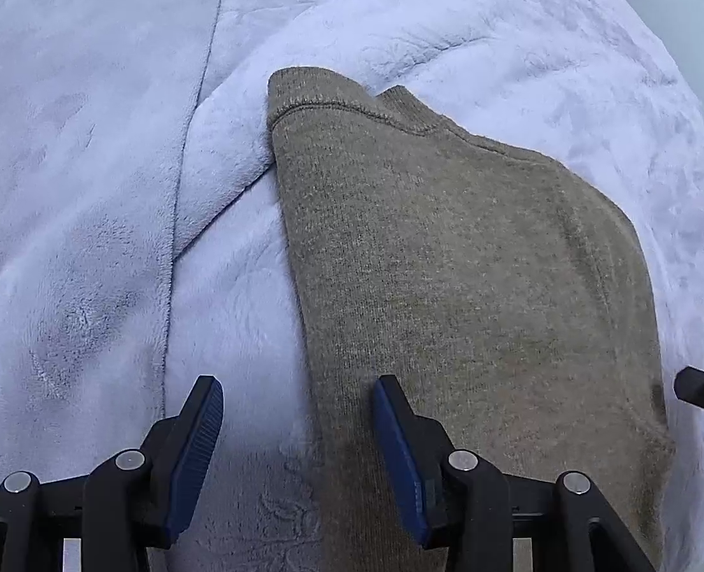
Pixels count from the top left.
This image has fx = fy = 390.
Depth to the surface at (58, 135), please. Depth: 146 mm.
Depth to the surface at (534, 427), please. Depth: 148 mm.
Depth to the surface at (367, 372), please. Depth: 134 mm.
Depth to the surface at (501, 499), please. Depth: 67 mm.
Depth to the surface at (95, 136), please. Depth: 150 mm.
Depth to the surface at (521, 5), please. Depth: 280 mm.
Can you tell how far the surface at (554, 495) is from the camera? Close to 72 mm.
